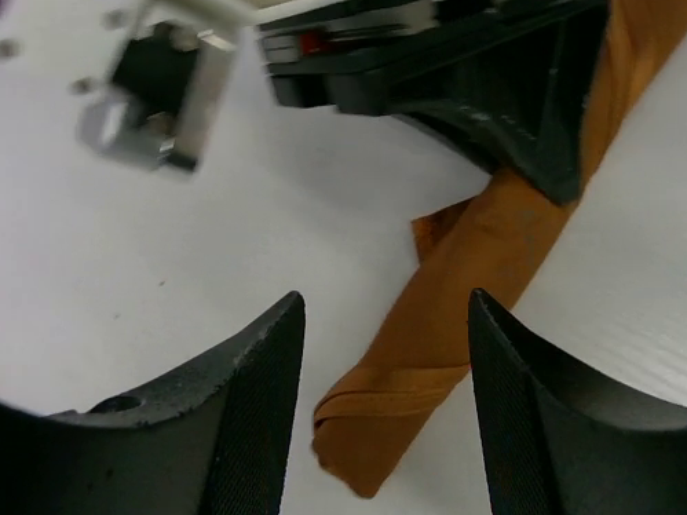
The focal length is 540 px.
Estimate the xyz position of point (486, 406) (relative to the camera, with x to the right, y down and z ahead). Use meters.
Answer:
(0.032, 0.033, 0.118)

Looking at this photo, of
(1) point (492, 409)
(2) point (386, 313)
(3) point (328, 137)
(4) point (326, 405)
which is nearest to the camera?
(1) point (492, 409)

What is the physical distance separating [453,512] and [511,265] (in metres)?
0.10

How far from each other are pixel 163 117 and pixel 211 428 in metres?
0.07

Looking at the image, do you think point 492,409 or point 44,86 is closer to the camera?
point 492,409

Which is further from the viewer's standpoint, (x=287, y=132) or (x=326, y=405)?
(x=287, y=132)

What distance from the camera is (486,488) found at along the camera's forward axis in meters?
0.20

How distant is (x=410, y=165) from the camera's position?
0.26m

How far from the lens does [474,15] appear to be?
0.469ft

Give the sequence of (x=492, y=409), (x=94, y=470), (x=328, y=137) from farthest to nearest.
1. (x=328, y=137)
2. (x=492, y=409)
3. (x=94, y=470)

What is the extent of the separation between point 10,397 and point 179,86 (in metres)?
0.24

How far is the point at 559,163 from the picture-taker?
0.20 metres

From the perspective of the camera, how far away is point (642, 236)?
21.5 centimetres

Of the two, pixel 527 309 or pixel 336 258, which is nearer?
pixel 527 309

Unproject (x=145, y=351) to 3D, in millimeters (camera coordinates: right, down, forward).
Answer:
(-97, 46, 276)

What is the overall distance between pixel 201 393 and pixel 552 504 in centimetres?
5.3

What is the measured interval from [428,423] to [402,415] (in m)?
0.02

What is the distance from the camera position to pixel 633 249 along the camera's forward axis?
0.703 ft

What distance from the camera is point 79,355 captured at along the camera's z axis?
28.8 centimetres

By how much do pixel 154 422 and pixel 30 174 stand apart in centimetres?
33.4

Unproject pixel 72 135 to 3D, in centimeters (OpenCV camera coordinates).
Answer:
(-17.0, -7.7, 34.9)

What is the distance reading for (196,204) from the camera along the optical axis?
0.974ft

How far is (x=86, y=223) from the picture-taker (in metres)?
0.32
